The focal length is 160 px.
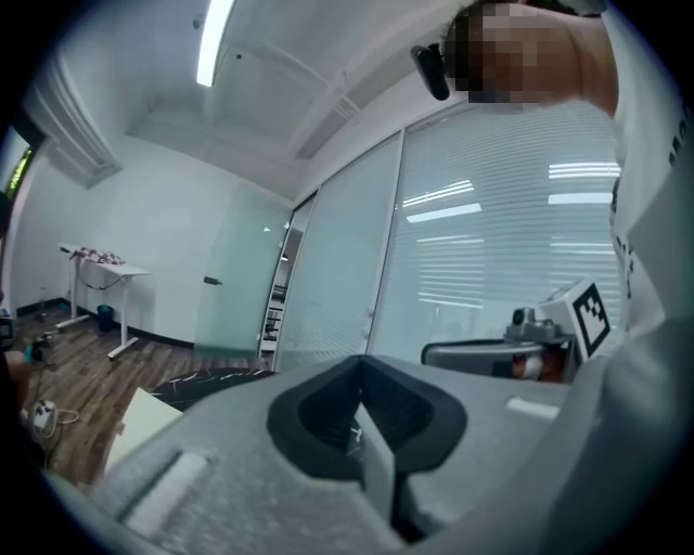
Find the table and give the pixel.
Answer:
(206, 383)

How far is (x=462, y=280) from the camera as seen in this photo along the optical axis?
0.472 meters

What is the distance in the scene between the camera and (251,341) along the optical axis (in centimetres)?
193.7

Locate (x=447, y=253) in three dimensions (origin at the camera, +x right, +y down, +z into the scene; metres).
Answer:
(0.338, -0.080, 0.531)

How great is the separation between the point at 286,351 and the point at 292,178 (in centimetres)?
251.5

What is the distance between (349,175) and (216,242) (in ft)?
5.677

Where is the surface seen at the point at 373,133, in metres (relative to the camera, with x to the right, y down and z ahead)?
(0.180, -1.189, 1.112)

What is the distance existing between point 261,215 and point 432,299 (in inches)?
90.06

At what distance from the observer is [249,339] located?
1.925 meters

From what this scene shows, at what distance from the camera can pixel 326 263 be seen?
43.40 inches

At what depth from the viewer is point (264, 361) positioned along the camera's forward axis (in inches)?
76.55

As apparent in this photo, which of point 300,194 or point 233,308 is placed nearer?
point 233,308

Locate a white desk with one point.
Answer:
[97, 266]

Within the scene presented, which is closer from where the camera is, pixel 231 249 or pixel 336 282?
pixel 336 282

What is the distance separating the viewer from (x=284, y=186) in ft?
7.464

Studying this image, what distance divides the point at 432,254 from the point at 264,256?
2.102 m

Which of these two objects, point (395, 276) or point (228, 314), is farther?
point (228, 314)

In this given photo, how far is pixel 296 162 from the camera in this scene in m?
2.376

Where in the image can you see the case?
(136, 416)

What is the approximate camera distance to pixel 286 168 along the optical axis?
226.9 centimetres
